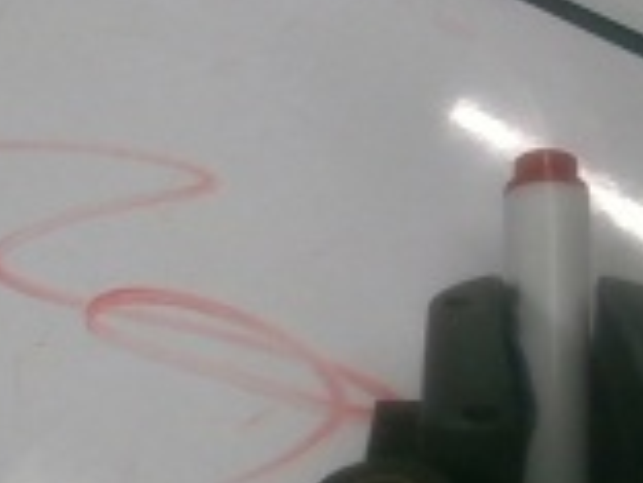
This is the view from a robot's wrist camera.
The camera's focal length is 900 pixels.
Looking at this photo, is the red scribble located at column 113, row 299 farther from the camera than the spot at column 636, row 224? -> yes
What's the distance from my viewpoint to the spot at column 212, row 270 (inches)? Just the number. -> 5.7
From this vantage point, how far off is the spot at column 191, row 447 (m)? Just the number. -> 0.133
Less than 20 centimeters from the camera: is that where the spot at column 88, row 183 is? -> yes
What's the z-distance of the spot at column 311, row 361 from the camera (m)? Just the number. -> 0.132
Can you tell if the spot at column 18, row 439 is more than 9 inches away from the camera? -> no
